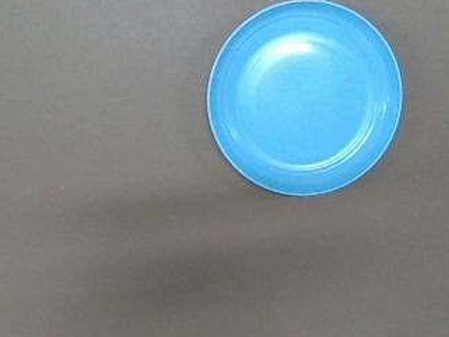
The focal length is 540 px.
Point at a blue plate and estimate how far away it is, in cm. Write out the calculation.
Pixel: (303, 91)
Endpoints: (235, 167), (374, 27)
Span in pixels = √((374 − 235)² + (167 − 27)²) = 197 px
Real span ≈ 19.7 cm
Distance from the camera = focal length × real span / span in pixels = 540 × 19.7 / 197 = 54.0 cm
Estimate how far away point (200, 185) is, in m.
0.581
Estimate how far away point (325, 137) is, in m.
0.566
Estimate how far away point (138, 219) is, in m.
0.586
